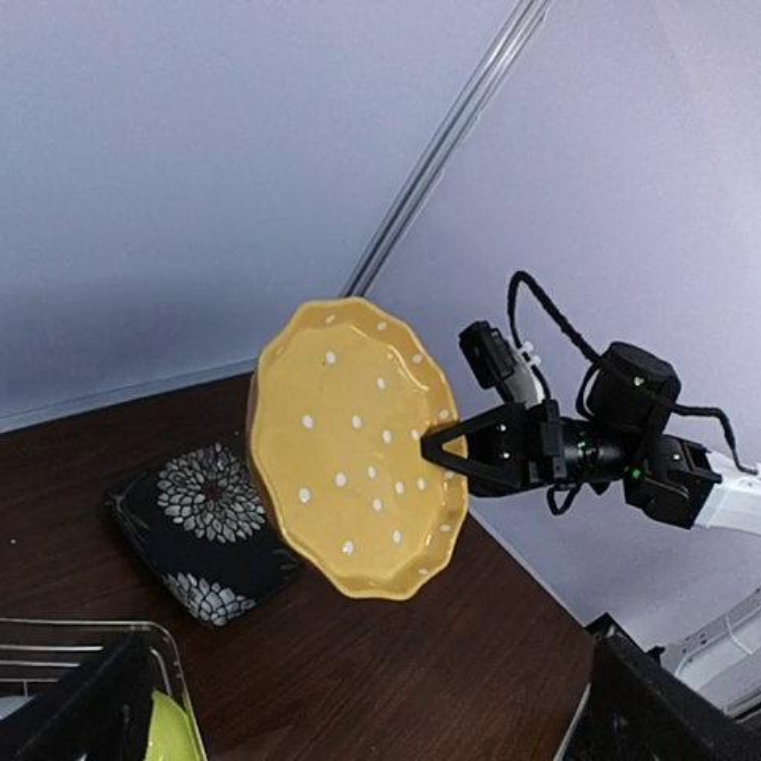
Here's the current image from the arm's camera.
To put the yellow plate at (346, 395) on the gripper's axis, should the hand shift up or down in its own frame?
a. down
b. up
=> a
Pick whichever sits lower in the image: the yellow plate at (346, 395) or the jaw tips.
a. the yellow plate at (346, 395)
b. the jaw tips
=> b
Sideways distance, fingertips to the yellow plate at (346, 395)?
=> 0.016 meters left
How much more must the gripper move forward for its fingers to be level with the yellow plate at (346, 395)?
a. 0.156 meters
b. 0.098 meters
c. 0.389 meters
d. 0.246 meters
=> d
